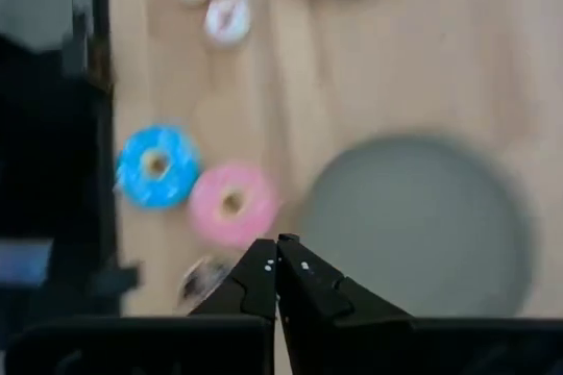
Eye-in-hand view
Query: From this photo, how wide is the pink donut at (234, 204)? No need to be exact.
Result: 0.08 m.
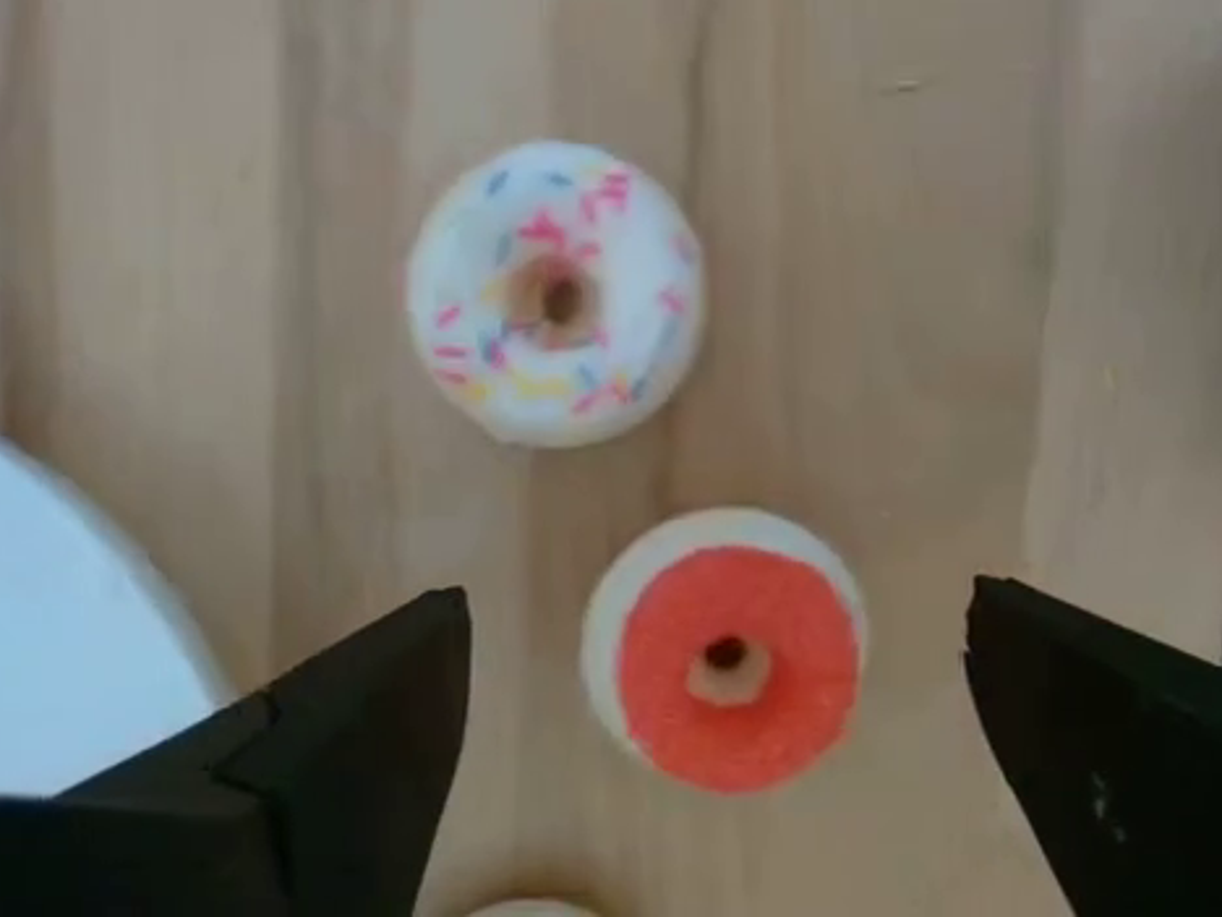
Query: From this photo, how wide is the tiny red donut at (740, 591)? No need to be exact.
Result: 0.04 m.
